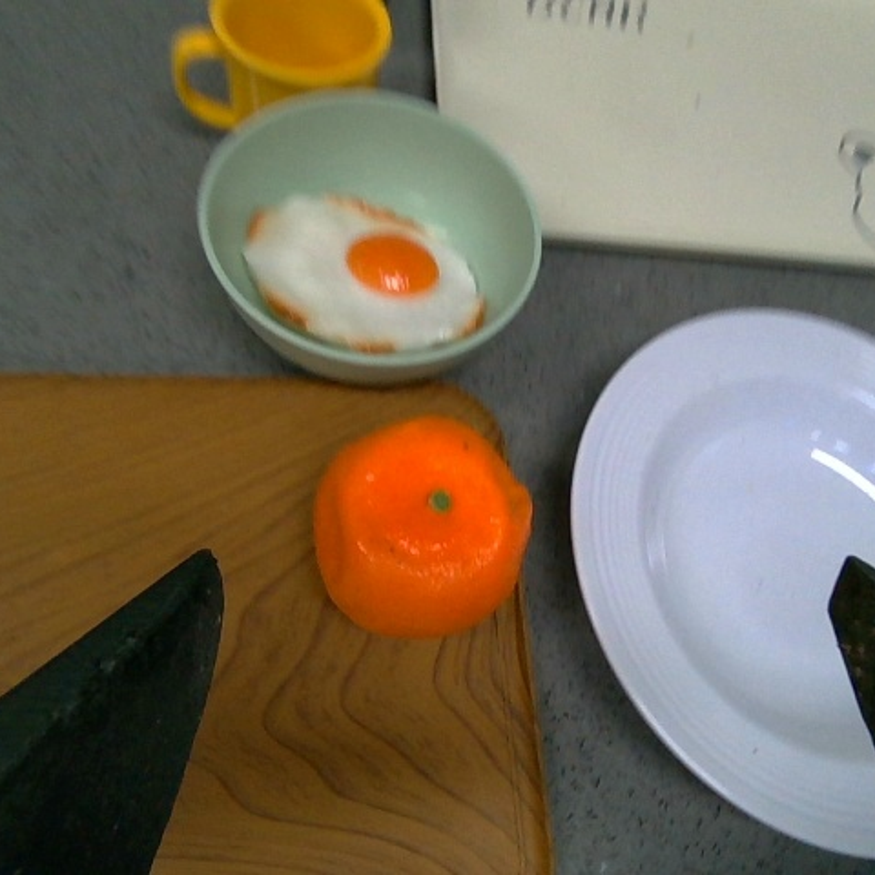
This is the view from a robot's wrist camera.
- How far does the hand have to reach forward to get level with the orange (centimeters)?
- 10.3 centimetres in the pointing direction.
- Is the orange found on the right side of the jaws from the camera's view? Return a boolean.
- false
